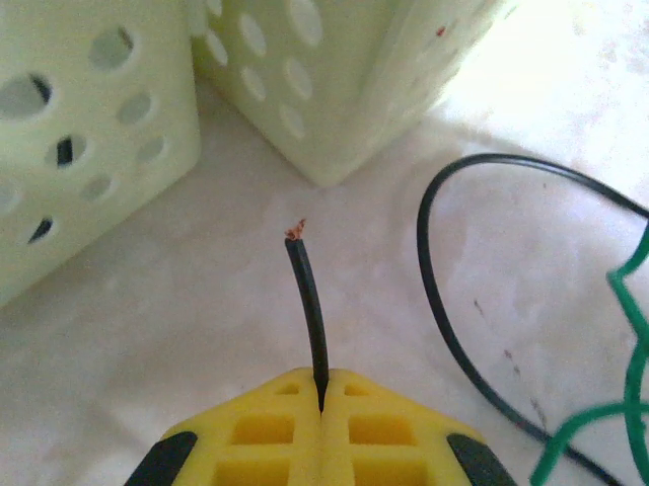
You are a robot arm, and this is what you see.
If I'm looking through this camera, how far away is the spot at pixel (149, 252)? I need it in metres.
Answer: about 0.107 m
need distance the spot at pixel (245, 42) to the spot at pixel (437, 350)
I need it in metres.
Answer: about 0.092 m
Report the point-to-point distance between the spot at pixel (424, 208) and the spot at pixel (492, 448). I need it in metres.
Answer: about 0.070 m
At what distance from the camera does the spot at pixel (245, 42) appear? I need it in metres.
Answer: about 0.087 m
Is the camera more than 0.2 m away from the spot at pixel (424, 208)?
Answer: no
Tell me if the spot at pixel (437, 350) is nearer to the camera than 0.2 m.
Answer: yes
